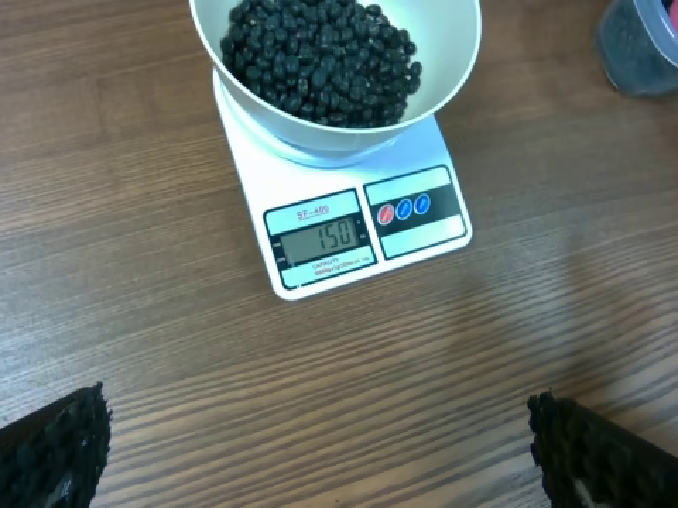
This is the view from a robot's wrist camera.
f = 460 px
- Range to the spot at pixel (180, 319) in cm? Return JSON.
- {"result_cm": 30.1}
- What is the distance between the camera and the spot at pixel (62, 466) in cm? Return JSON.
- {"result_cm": 8.0}
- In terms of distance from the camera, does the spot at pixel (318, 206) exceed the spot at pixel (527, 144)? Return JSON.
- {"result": false}
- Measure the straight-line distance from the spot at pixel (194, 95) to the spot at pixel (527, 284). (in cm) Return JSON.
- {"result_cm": 29.0}
